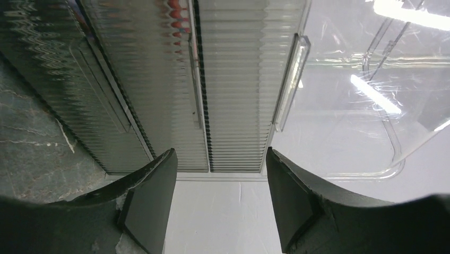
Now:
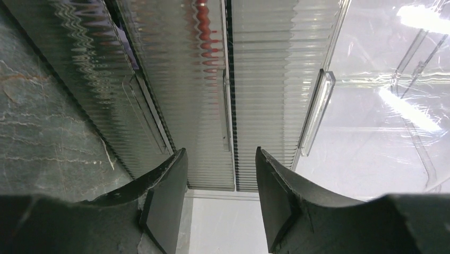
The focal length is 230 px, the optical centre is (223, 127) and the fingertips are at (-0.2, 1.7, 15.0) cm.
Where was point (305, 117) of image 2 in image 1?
[279, 89]
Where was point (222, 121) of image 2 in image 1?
[191, 95]
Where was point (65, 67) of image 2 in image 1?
out of view
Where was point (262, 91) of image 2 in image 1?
[236, 59]
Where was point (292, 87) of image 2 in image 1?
[267, 54]
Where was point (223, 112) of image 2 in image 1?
[192, 84]
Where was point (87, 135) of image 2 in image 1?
[36, 113]
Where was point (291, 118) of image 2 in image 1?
[266, 91]
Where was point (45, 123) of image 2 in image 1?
out of view
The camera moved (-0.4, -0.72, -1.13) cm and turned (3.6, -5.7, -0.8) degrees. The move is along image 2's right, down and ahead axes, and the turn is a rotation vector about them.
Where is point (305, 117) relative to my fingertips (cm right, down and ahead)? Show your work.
In image 1: (279, 89)
Lens distortion: small
Without the rotation = (279, 89) rotated by (-3.6, 5.7, 0.8) degrees = (304, 104)
Parallax in y = 104 - 117 = -13 px
Pixels from centre = 104 - 127 = -23 px
Depth = (focal length · move down - pixels from centre · move ahead) / parallax = (230 · (-0.72) - (-23) · (-1.13)) / (-13) = (-165.6 - 25.99) / (-13) = -191.59 / (-13) = 14.7 cm
Right of the camera = (x - centre x) · depth / focal length = (305 - 223) · 14.7 / 230 = 5.2 cm
Down from the camera = (y - centre y) · depth / focal length = (117 - 127) · 14.7 / 230 = -0.6 cm
Offset = (right, down, depth) - fingertips = (5.2, -0.6, 14.7) - (-0.2, 1.7, 15.0) = (5.4, -2.3, -0.3) cm
Between the fingers? no
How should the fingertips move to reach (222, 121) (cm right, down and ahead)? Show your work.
In image 1: (191, 95)
Lens distortion: small, but the point shifts too little to triangulate reliably
Depth ≈ 15.5 cm
Right of the camera = (x - centre x) · depth / focal length = (222 - 223) · 15.5 / 230 = -0.1 cm
Down from the camera = (y - centre y) · depth / focal length = (121 - 127) · 15.5 / 230 = -0.4 cm
Offset = (right, down, depth) - fingertips = (-0.1, -0.4, 15.5) - (-0.2, 1.7, 15.0) = (0.1, -2.1, 0.5) cm
Between the fingers? no
